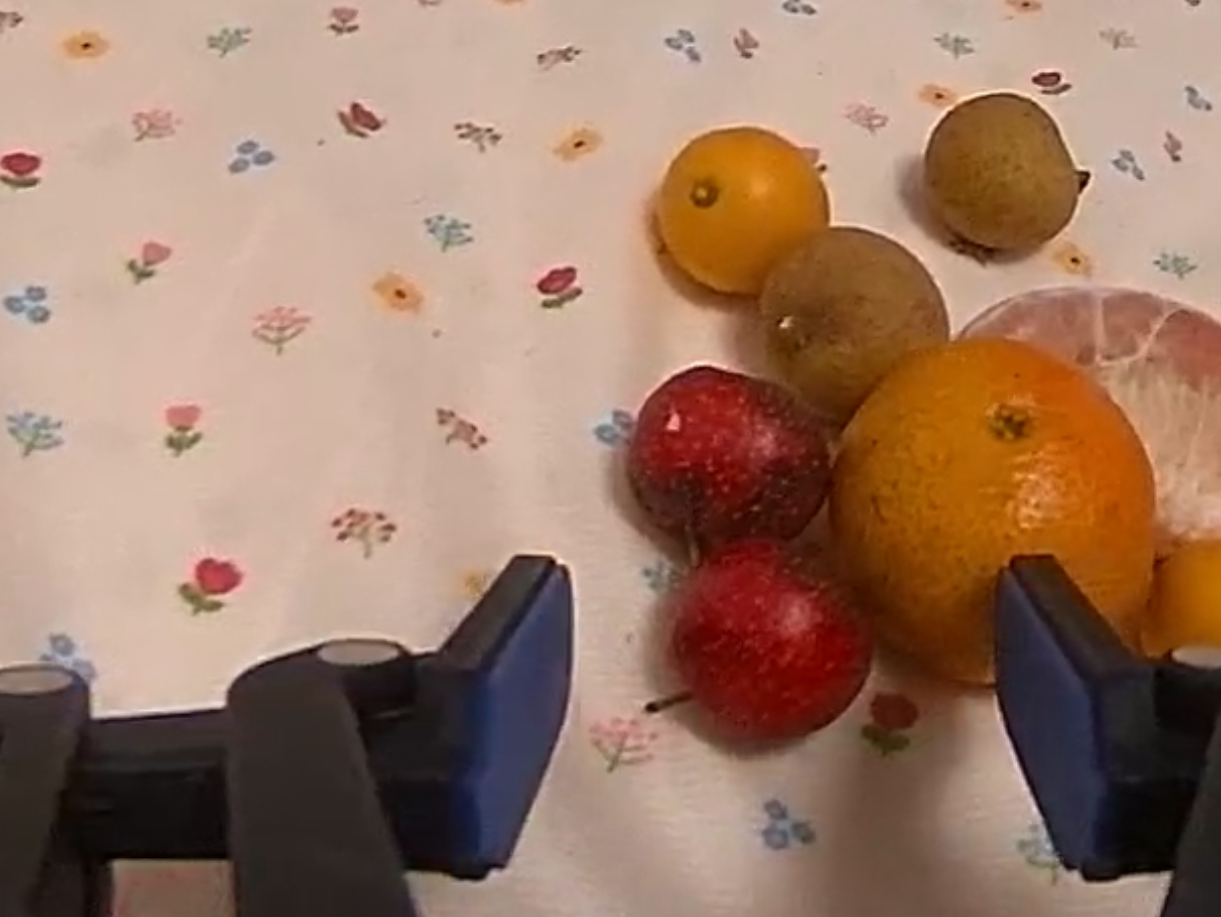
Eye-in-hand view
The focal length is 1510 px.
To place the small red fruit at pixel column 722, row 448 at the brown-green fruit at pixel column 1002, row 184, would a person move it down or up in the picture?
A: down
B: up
B
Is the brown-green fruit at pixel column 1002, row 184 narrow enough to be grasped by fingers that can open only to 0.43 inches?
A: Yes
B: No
B
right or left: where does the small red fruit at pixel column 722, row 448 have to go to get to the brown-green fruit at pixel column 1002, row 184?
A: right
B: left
A
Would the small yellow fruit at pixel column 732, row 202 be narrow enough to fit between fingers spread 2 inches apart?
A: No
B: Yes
B
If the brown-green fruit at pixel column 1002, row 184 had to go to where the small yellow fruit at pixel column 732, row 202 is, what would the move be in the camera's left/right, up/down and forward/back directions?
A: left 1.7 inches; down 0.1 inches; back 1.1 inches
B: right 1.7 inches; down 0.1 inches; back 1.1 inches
A
